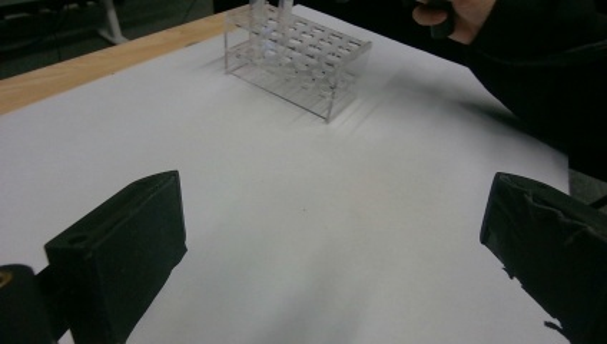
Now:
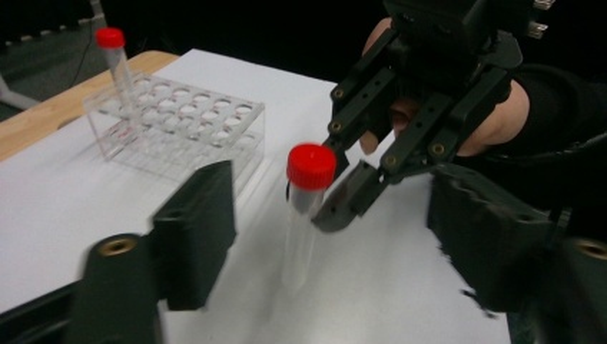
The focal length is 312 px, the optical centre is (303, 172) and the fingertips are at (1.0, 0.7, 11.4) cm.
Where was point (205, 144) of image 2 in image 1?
[321, 61]
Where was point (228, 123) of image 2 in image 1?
[340, 52]
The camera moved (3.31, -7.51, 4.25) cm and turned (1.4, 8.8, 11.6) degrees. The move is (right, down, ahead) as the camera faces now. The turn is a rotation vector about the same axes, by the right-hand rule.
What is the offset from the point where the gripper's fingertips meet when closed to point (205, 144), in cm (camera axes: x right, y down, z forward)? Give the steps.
In image 1: (321, 61)
Lens distortion: small
Corrected for the turn = (321, 61) rotated by (-1.4, -8.8, -11.6) degrees = (251, 72)
Disparity in y = 72 − 144 = -72 px
Pixels from centre = 72 − 172 = -100 px
Depth = (focal length × move down − pixels from centre × move ahead) / disparity = (312 × (-7.51) − (-100) × 4.25) / (-72) = (-2343.12 − (-425)) / (-72) = -1918.12 / (-72) = 26.6 cm
Right of the camera = (x − centre x) × depth / focal length = (205 − 303) × 26.6 / 312 = -8.4 cm
Down from the camera = (y − centre y) × depth / focal length = (144 − 172) × 26.6 / 312 = -2.4 cm
From the fingertips = (right, down, depth) − fingertips = (-8.4, -2.4, 26.6) − (1.0, 0.7, 11.4) = (-9.4, -3.1, 15.2) cm
Would the fingertips close on that exact spot? no
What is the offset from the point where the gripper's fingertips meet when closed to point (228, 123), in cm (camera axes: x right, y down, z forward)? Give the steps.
In image 1: (340, 52)
Lens distortion: small
Corrected for the turn = (340, 52) rotated by (-1.4, -8.8, -11.6) degrees = (268, 61)
Disparity in y = 61 − 123 = -62 px
Pixels from centre = 61 − 172 = -111 px
Depth = (focal length × move down − pixels from centre × move ahead) / disparity = (312 × (-7.51) − (-111) × 4.25) / (-62) = (-2343.12 − (-471.75)) / (-62) = -1871.37 / (-62) = 30.2 cm
Right of the camera = (x − centre x) × depth / focal length = (228 − 303) × 30.2 / 312 = -7.3 cm
Down from the camera = (y − centre y) × depth / focal length = (123 − 172) × 30.2 / 312 = -4.7 cm
From the fingertips = (right, down, depth) − fingertips = (-7.3, -4.7, 30.2) − (1.0, 0.7, 11.4) = (-8.3, -5.4, 18.8) cm
Would the fingertips close on that exact spot? no
